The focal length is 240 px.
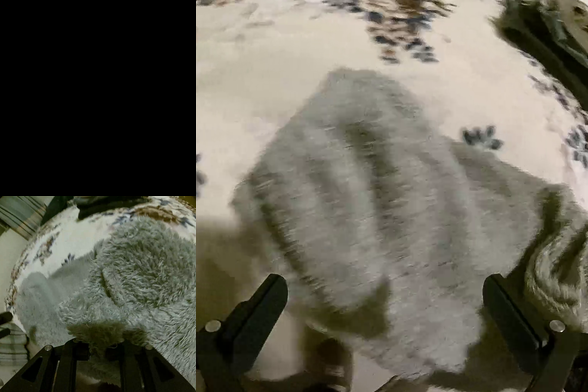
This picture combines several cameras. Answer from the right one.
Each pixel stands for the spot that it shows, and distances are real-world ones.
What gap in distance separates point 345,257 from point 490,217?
0.476 ft

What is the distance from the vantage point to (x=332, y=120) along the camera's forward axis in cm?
19.4

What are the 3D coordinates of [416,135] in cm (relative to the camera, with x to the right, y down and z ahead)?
(2.2, -5.6, 21.2)

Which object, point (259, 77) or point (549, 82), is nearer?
point (259, 77)

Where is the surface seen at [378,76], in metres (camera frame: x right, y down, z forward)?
(-0.012, -0.120, 0.214)

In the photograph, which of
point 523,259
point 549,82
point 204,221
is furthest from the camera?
point 549,82

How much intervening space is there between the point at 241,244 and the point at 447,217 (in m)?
0.191

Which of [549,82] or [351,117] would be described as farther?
[549,82]

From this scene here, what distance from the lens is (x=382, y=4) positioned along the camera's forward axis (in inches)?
9.67

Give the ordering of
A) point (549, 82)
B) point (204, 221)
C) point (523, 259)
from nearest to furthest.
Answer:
point (204, 221), point (523, 259), point (549, 82)

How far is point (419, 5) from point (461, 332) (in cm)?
41.7

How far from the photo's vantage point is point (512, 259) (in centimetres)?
22.2

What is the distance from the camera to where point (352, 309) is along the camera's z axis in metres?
0.180

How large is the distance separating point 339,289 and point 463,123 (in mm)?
196

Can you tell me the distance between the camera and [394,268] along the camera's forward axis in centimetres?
19.1

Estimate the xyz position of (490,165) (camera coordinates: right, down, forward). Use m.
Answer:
(0.100, -0.032, 0.223)

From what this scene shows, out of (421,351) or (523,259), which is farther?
(523,259)

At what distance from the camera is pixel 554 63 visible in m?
0.307

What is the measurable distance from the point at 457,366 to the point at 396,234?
6.09 inches

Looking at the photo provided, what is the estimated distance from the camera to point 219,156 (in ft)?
0.603

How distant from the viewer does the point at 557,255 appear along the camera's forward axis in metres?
0.220

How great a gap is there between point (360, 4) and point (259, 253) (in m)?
0.323

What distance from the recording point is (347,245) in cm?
18.3
